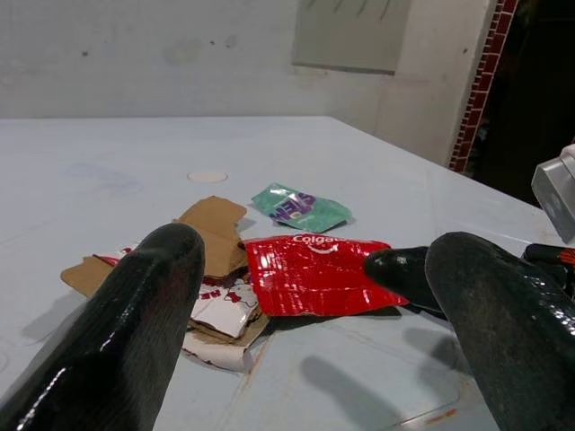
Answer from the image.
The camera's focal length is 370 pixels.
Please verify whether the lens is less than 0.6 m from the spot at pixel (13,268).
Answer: yes
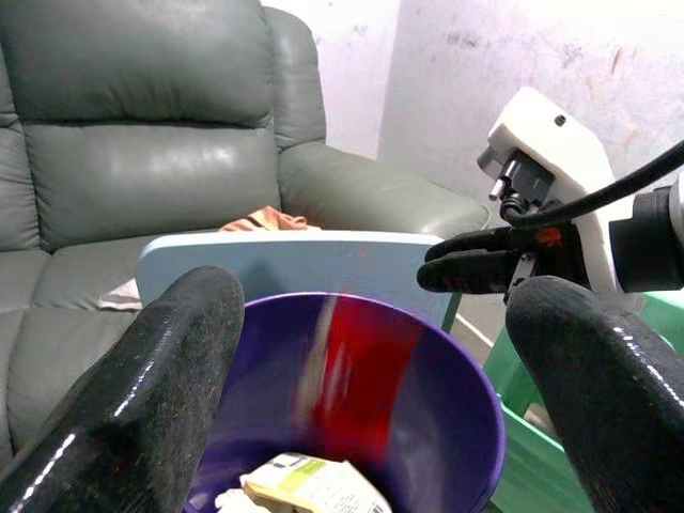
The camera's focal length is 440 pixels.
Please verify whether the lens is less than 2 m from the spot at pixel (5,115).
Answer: yes
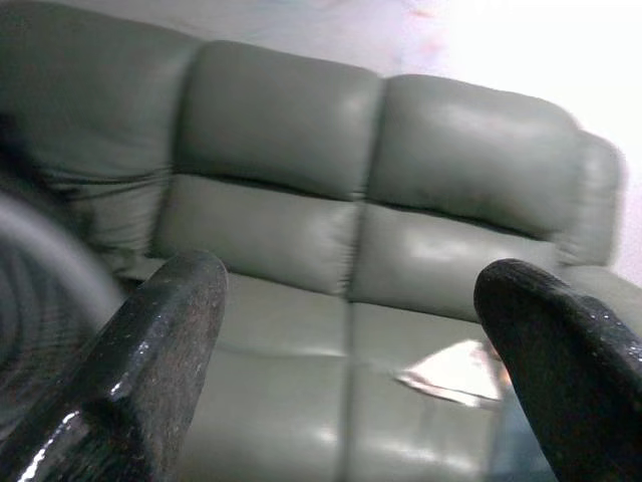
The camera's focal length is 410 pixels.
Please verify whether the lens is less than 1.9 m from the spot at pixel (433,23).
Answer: yes
